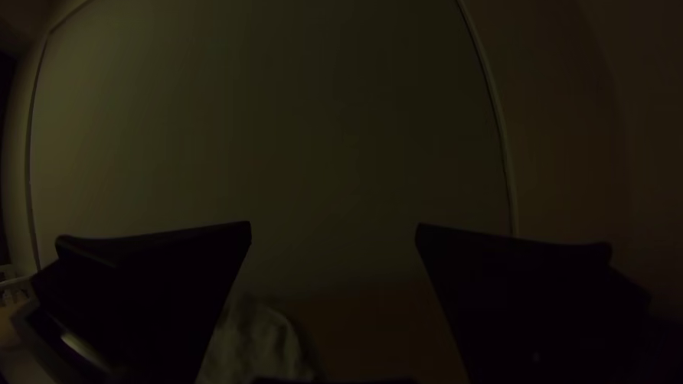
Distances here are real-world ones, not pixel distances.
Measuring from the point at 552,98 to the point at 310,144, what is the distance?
0.65 m

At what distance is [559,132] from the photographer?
1.629 ft

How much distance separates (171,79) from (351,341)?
0.73 m

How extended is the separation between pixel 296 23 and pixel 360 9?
182mm

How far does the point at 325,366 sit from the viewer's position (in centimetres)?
30.6

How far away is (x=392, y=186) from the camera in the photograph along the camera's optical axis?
0.60 meters

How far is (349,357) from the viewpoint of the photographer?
0.32 m

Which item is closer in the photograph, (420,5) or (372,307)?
(372,307)

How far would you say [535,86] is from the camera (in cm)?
52.5

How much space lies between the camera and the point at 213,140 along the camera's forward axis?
22.30 inches

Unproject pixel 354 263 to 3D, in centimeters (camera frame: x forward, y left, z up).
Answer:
(59.4, -3.1, -16.6)

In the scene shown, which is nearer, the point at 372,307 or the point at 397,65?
the point at 372,307

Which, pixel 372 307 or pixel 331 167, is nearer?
pixel 372 307

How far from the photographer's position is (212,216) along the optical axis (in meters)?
0.57

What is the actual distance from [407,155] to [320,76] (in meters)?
0.28

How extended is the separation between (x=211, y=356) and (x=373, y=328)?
0.27m

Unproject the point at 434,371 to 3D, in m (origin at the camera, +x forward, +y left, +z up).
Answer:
(0.253, -0.113, -0.224)

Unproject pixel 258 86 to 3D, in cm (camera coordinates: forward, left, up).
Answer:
(57.4, 20.0, 25.0)

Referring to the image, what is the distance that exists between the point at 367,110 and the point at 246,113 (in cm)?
28.7

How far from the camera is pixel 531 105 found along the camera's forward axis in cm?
54.9

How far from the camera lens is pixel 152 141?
0.55 meters
